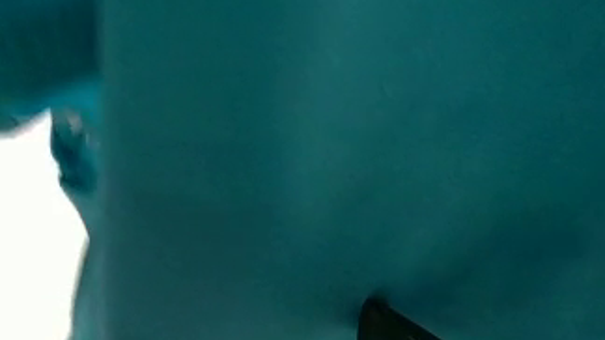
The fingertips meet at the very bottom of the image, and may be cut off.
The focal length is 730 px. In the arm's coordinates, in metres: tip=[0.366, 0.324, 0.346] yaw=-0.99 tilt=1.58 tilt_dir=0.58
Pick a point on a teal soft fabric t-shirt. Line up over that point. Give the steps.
Teal soft fabric t-shirt: at (437, 49)
Going straight down, the gripper lands at: (164, 326)
Error right in the picture ≈ 0.051 m
Error up in the picture ≈ 0.016 m
Picture right, in the arm's axes = (cos(yaw), sin(yaw)) = (cos(-0.99), sin(-0.99)) = (0.549, -0.836)
Picture up, in the arm's axes = (-sin(yaw), cos(yaw)) = (0.836, 0.549)
Move = error right × picture right + error up × picture up = 0.051 × (0.549, -0.836) + 0.016 × (0.836, 0.549) = (0.041, -0.034) m
New position = tip + move = (0.366, 0.324) + (0.041, -0.034) = (0.407, 0.290) m
Distance to move = √(0.041² + (-0.034)²) = 0.053 m
Lined up already (within 0.02 m)? 0.053 ≥ 0.02, so no
